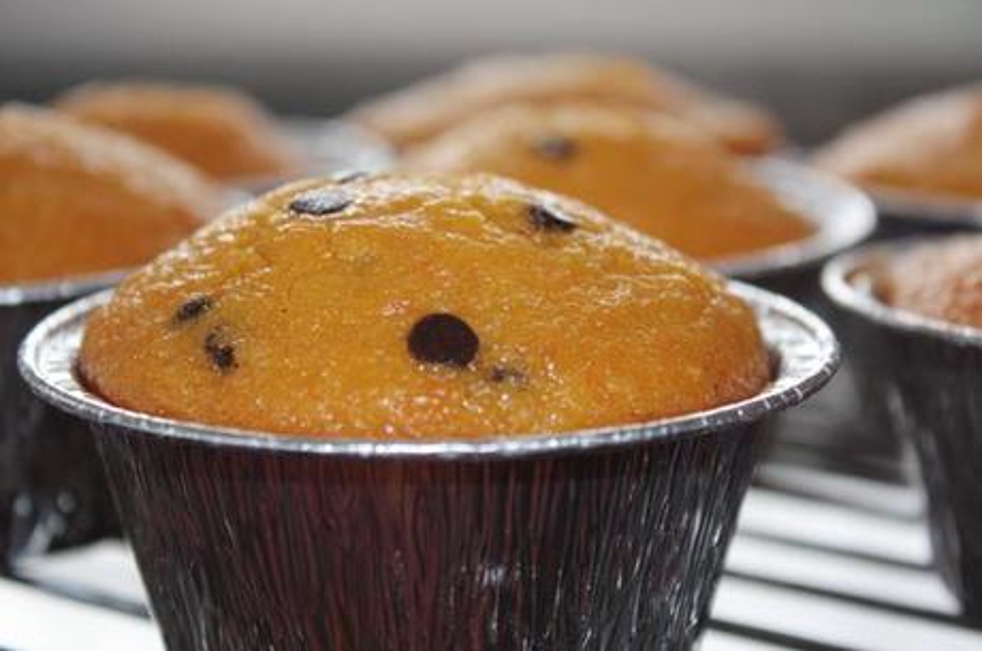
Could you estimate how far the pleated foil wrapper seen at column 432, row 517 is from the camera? 23.5 cm.
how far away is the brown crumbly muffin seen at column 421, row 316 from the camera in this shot 24.7 cm.
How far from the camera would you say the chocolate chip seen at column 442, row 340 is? 24.5 cm.
